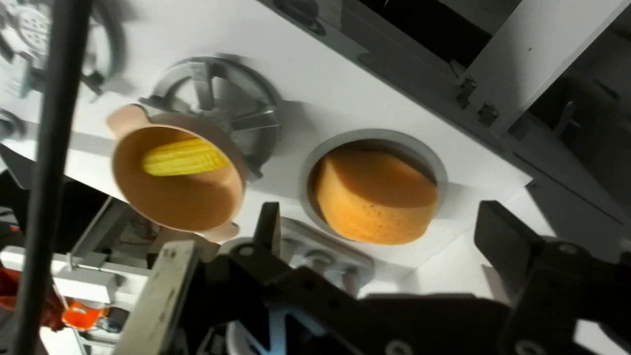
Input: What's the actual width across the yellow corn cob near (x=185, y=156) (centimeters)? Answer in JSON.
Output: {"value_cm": 3.2}
